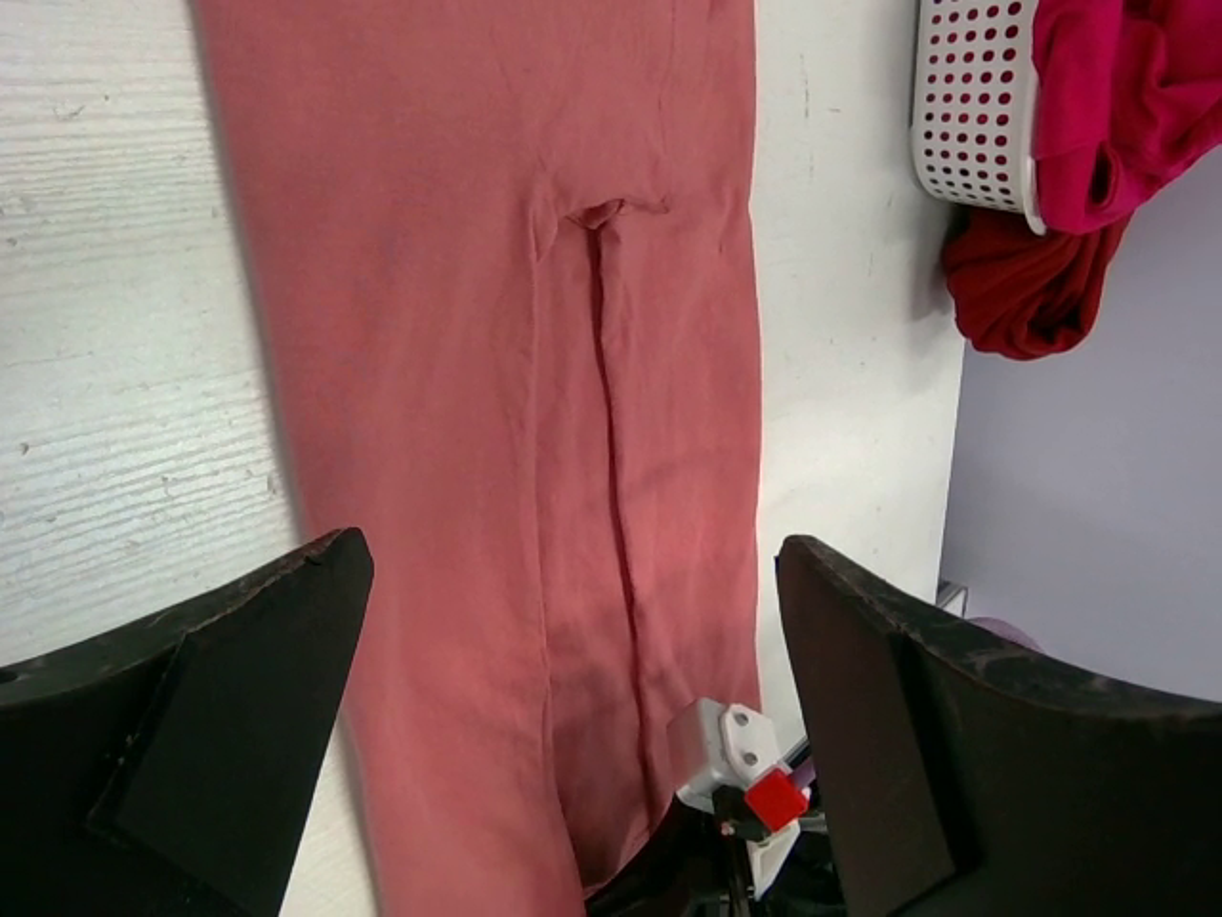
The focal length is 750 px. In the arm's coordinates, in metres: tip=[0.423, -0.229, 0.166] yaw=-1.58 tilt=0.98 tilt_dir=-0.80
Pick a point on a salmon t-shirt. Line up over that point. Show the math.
Salmon t-shirt: at (480, 383)
Spot straight below the gripper: (266, 440)
Gap right in the image ≈ 0.082 m
Gap up in the image ≈ 0.011 m
Image right, in the arm's axes = (cos(yaw), sin(yaw)) = (cos(-1.58), sin(-1.58)) = (-0.009, -1.000)
Image up, in the arm's axes = (-sin(yaw), cos(yaw)) = (1.000, -0.009)
Move = gap right × image right + gap up × image up = 0.082 × (-0.009, -1.000) + 0.011 × (1.000, -0.009) = (0.010, -0.082) m
Target = tip + move = (0.423, -0.229) + (0.010, -0.082) = (0.433, -0.311) m
Distance to move = √(0.010² + (-0.082)²) = 0.083 m
Lined up before the move (within 0.02 m)? 0.083 ≥ 0.02, so no
